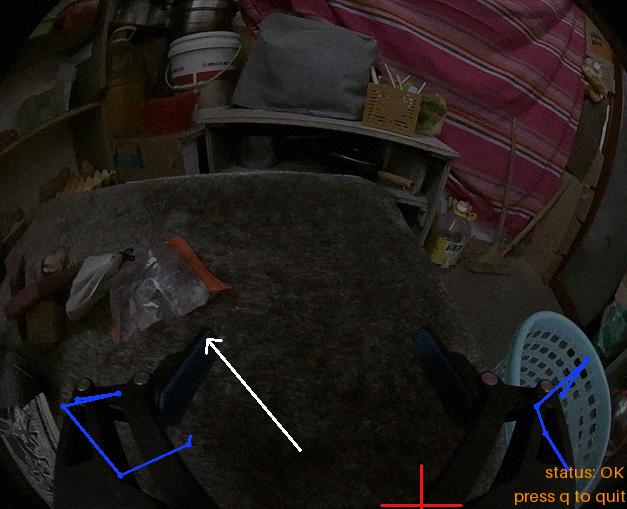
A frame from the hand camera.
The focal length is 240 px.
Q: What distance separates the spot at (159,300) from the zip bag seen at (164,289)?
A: 0.9 cm
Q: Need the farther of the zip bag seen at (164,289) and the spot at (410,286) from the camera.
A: the spot at (410,286)
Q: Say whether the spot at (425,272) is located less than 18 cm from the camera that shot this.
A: no
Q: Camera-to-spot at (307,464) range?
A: 9.7 cm
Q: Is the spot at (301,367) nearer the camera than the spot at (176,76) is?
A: yes
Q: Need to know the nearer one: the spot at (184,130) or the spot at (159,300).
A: the spot at (159,300)
